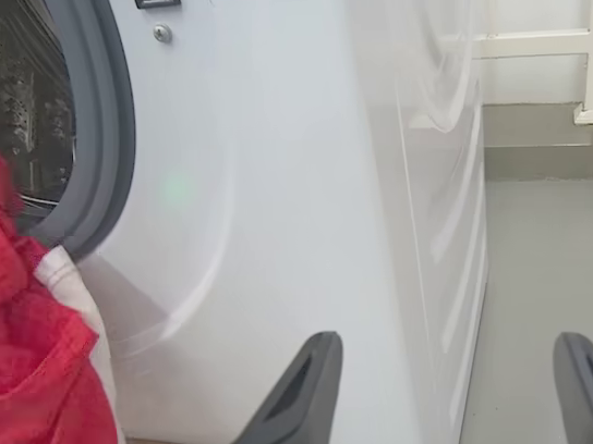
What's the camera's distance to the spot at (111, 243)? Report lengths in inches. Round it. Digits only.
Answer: 15
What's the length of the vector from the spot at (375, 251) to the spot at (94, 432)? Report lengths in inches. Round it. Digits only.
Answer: 9
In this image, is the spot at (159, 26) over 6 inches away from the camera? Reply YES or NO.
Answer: YES
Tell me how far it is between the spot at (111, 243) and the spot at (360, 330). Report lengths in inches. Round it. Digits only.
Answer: 7
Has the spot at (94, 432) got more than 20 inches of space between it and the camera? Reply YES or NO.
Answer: NO
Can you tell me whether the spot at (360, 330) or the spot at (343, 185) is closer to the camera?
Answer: spot at (343, 185)
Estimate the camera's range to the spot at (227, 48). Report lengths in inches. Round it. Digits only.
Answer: 11
